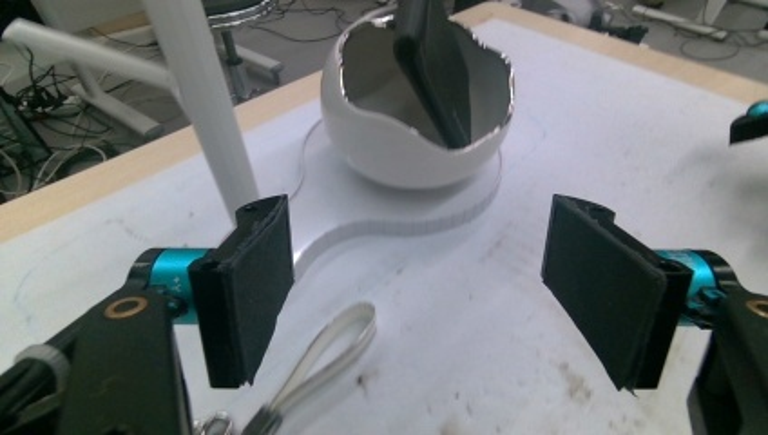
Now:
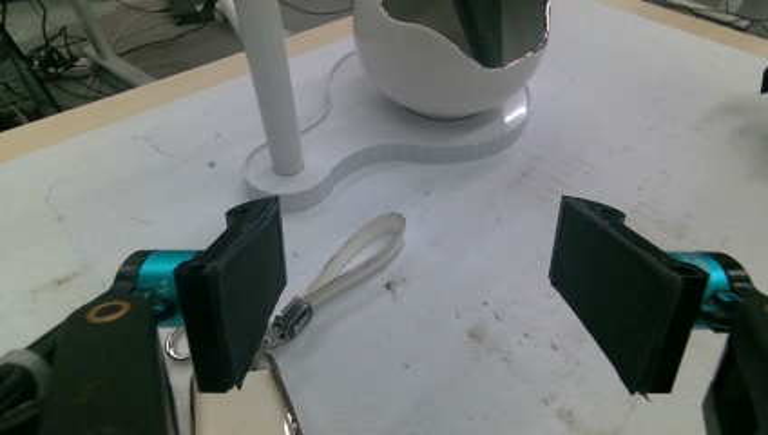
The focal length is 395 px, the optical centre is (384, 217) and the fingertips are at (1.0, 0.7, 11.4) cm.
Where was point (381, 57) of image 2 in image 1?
[346, 132]
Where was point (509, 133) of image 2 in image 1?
[481, 202]
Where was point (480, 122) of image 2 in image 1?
[452, 191]
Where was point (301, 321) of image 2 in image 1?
[271, 429]
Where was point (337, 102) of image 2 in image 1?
[310, 173]
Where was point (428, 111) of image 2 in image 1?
[397, 185]
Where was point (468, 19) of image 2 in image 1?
[428, 103]
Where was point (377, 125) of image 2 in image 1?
[348, 200]
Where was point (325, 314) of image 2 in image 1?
[296, 417]
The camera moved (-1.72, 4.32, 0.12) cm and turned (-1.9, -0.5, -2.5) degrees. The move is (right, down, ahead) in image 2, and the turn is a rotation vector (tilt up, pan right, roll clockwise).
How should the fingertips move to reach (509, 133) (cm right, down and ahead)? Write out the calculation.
Same point in image 1: (481, 202)
Lens distortion: small
Corrected for the turn = (481, 202) rotated by (1.9, 0.5, 2.5) degrees = (486, 193)
Disparity in y = 193 - 133 = 60 px
Pixels from centre = 193 - 217 = -24 px
Depth = (focal length · move down - pixels from centre · move ahead) / disparity = (395 · 4.32 - (-24) · 0.12) / 60 = (1706.4 - (-2.88)) / 60 = 1709.28 / 60 = 28.5 cm
Right of the camera = (x - centre x) · depth / focal length = (509 - 384) · 28.5 / 395 = 9.0 cm
Down from the camera = (y - centre y) · depth / focal length = (133 - 217) · 28.5 / 395 = -6.1 cm
Offset = (right, down, depth) - fingertips = (9.0, -6.1, 28.5) - (1.0, 0.7, 11.4) = (8.0, -6.8, 17.1) cm
Would closing now pinch that exact spot? no
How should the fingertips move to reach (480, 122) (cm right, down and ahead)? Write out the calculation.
Same point in image 1: (452, 191)
Lens distortion: small
Corrected for the turn = (452, 191) rotated by (1.9, 0.5, 2.5) degrees = (457, 181)
Disparity in y = 181 - 122 = 59 px
Pixels from centre = 181 - 217 = -36 px
Depth = (focal length · move down - pixels from centre · move ahead) / disparity = (395 · 4.32 - (-36) · 0.12) / 59 = (1706.4 - (-4.32)) / 59 = 1710.72 / 59 = 29.0 cm
Right of the camera = (x - centre x) · depth / focal length = (480 - 384) · 29.0 / 395 = 7.0 cm
Down from the camera = (y - centre y) · depth / focal length = (122 - 217) · 29.0 / 395 = -7.0 cm
Offset = (right, down, depth) - fingertips = (7.0, -7.0, 29.0) - (1.0, 0.7, 11.4) = (6.0, -7.7, 17.6) cm
Would closing now pinch that exact spot? no
